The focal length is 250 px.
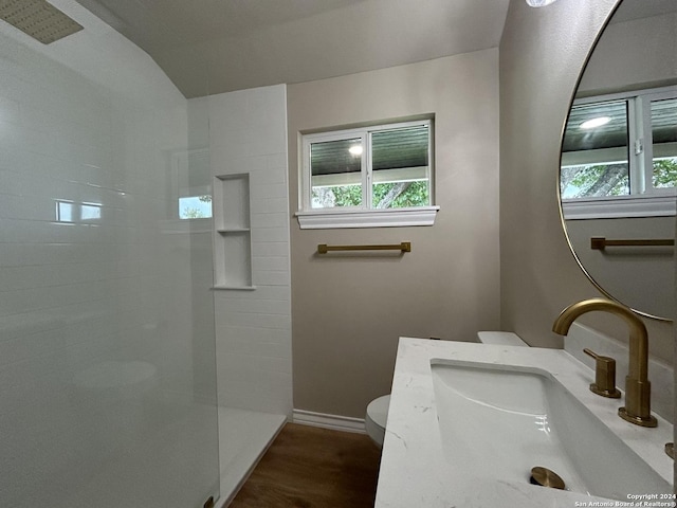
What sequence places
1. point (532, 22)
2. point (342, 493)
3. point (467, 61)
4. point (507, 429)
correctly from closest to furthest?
point (507, 429), point (532, 22), point (342, 493), point (467, 61)

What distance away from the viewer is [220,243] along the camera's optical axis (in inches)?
74.3

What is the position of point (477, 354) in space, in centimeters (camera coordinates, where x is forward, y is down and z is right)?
(80, 31, 44)

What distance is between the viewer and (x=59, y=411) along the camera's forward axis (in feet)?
3.28

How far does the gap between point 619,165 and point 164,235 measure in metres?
1.78

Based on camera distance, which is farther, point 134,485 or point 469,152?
point 469,152

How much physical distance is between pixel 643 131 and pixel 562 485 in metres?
0.69

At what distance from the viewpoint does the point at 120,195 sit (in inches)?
47.6

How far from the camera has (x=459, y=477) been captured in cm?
35

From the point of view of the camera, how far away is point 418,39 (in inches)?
55.1

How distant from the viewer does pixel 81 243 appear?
1.10m

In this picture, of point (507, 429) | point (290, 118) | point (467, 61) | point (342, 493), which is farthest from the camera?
point (290, 118)

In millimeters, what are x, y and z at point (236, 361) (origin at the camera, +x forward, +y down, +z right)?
(1808, 768, -730)

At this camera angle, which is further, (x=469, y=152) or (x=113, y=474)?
(x=469, y=152)

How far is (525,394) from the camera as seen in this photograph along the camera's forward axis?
0.68 metres

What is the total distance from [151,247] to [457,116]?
1838mm

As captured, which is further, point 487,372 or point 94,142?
point 94,142

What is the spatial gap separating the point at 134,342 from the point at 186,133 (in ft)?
3.83

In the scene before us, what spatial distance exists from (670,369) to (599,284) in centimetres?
21

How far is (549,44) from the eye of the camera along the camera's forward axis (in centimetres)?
88

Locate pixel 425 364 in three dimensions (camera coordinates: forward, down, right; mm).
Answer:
(722, 316, 249)

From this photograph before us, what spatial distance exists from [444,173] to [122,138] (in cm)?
170

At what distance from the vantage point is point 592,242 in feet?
2.10
